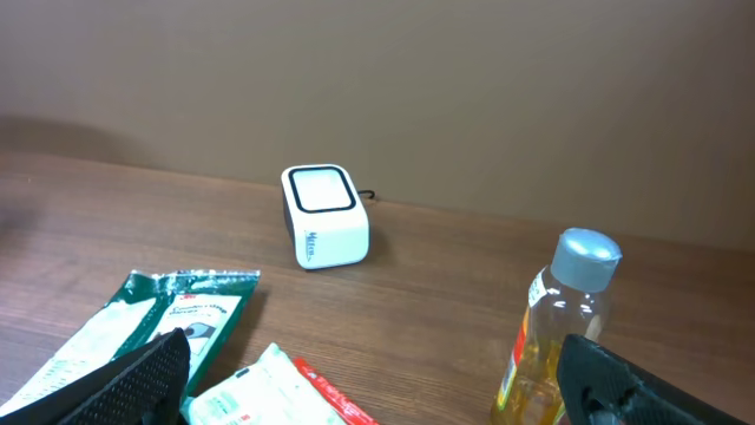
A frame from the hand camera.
- What distance is the long green packet seen at column 192, row 300 from the robot's fingertips? Answer in mm. Reply in plain English.
- The distance from the fingertips to the long green packet seen at column 192, row 300 is 305 millimetres.
- Determine whether the bottle seen at column 568, row 308 is positioned to the right of the gripper in the frame.
- yes
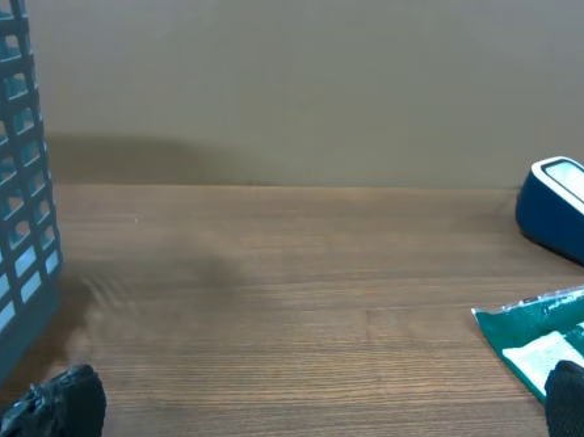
- What distance is the green packet seen at column 567, row 326 from the robot's fingertips? Answer in mm. Reply in plain English.
- The distance from the fingertips to the green packet seen at column 567, row 326 is 337 millimetres.
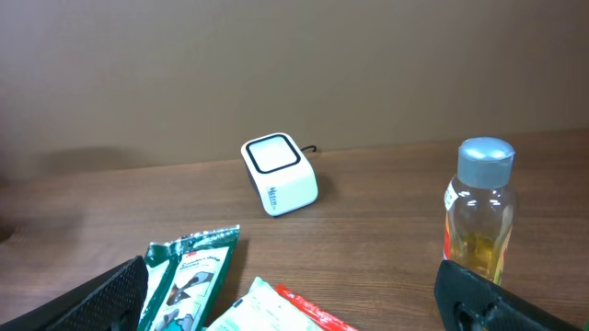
- What distance is the white barcode scanner seen at column 281, row 173 from the robot's fingertips? Answer in mm. Reply in plain English.
- The distance from the fingertips to the white barcode scanner seen at column 281, row 173 is 350 millimetres.
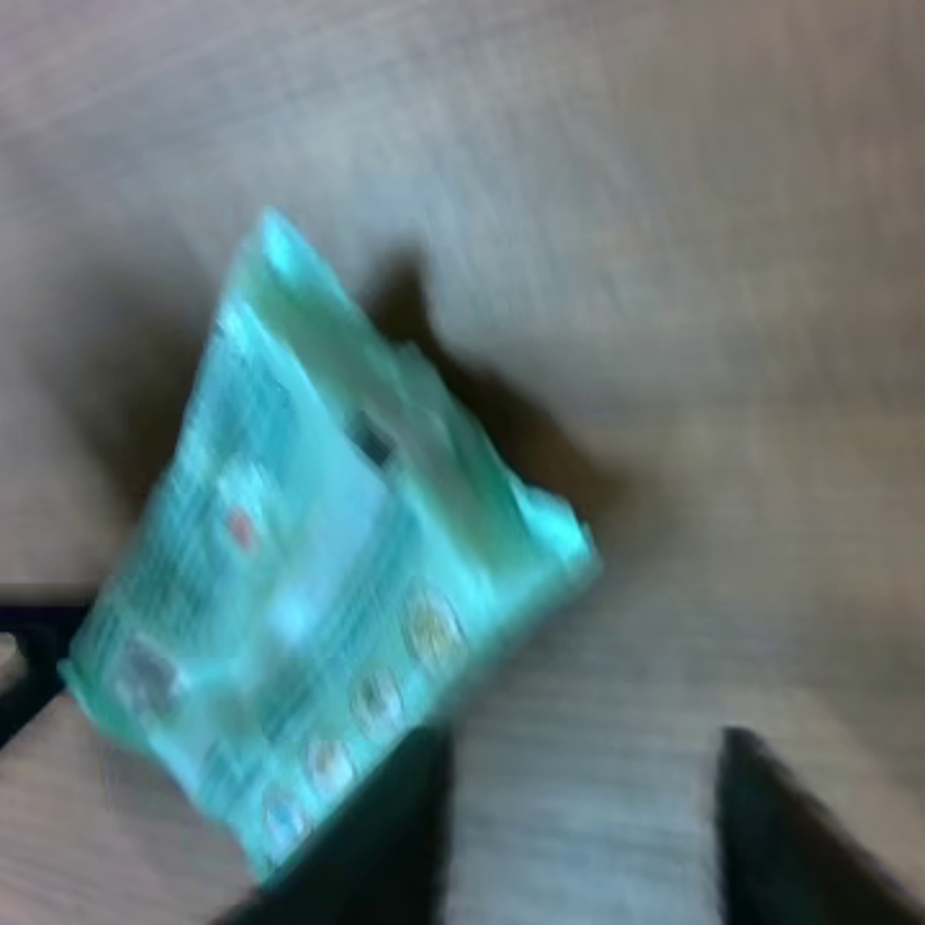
- What distance is the green packet seen at column 348, row 561 from the robot's fingertips? Answer in mm. Reply in plain English.
- The distance from the fingertips to the green packet seen at column 348, row 561 is 63 millimetres.
